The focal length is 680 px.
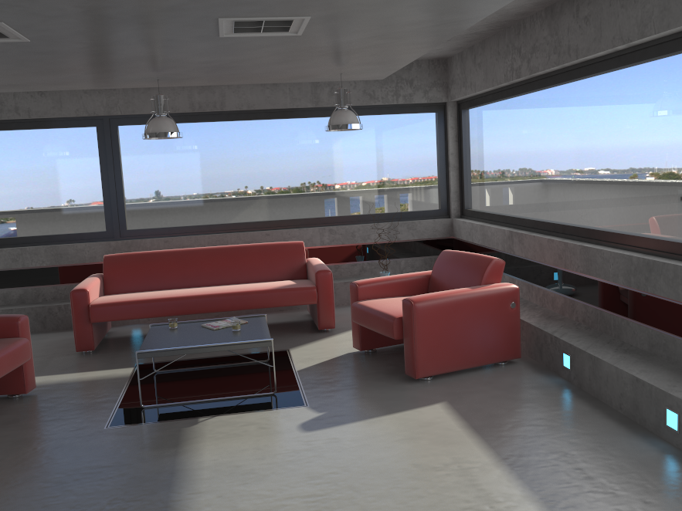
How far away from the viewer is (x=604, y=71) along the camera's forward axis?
535 cm

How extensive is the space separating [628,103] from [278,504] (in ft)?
12.6

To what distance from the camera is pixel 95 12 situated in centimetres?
383

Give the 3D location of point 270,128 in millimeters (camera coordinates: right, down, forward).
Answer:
(-877, -1587, 8544)

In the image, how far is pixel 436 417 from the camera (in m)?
4.63

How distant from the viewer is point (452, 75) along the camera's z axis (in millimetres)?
8484

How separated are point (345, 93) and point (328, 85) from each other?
1635 millimetres

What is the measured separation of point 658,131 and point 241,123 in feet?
16.7

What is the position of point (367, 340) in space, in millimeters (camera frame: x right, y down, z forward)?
(239, 776, 6236)

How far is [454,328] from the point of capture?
17.8 ft

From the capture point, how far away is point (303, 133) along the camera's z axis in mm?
8618

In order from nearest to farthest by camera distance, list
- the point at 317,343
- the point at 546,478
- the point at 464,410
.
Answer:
the point at 546,478
the point at 464,410
the point at 317,343

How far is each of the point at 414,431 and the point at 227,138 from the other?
518 cm

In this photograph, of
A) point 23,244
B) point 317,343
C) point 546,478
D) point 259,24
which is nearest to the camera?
point 546,478

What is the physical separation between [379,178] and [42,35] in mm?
5090

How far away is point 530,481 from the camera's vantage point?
3645 mm

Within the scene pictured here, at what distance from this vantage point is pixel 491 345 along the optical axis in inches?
220

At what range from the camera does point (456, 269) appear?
6073mm

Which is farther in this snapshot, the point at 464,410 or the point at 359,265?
the point at 359,265

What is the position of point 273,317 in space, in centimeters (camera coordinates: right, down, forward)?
(-79, 73, 803)

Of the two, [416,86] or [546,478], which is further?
[416,86]

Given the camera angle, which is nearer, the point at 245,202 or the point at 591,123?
the point at 591,123

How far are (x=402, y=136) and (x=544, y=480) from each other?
5864 millimetres
